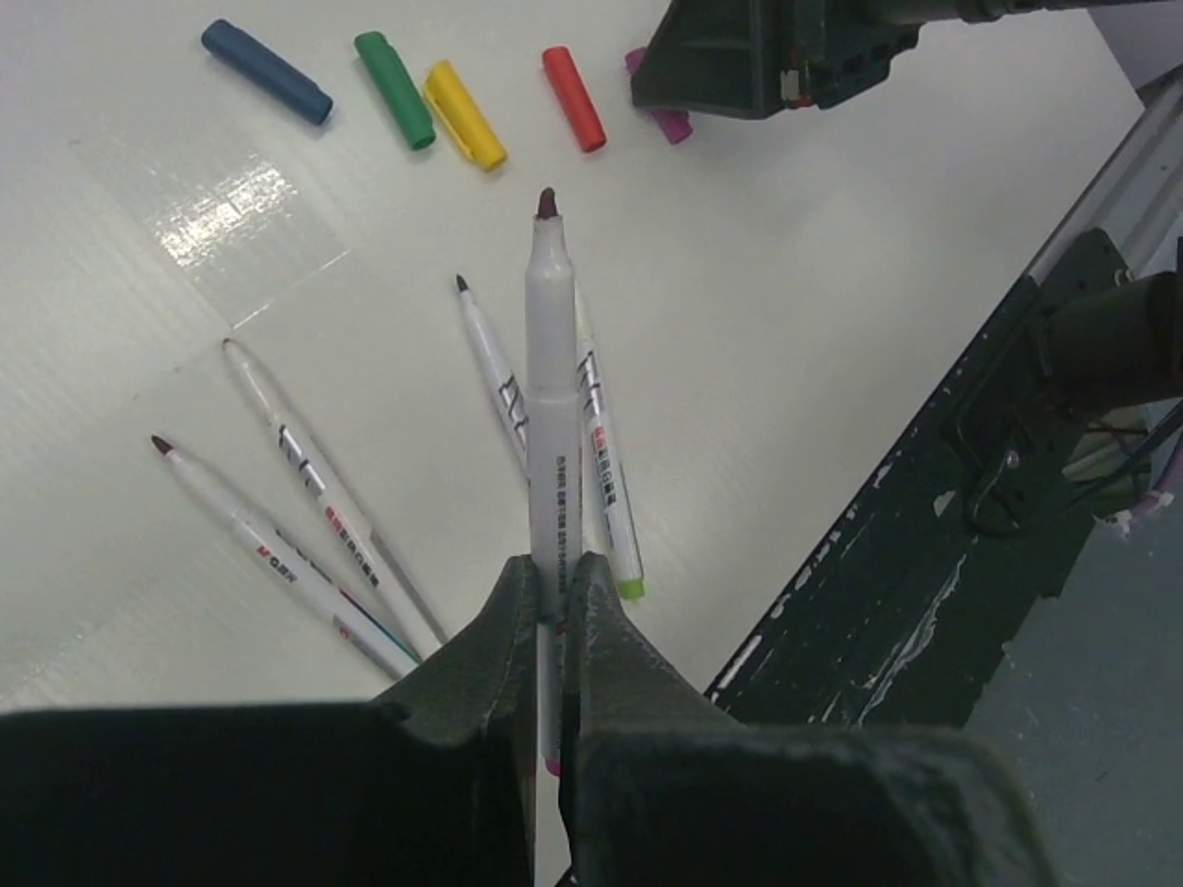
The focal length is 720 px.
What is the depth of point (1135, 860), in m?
0.371
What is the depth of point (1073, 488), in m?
0.389
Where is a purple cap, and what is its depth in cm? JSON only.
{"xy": [675, 121], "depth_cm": 31.2}
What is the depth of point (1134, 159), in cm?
48.0
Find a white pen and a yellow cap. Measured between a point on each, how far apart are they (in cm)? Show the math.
White pen: at (248, 525), depth ≈ 21.9 cm
Yellow cap: at (446, 93), depth ≈ 26.7 cm
Difference across the image ≈ 16.4 cm
Depth difference = 26.7 - 21.9 = 4.8 cm
Straight-line distance = √(difference across the image² + depth difference²) = √(16.4² + 4.8²) = 17.1 cm
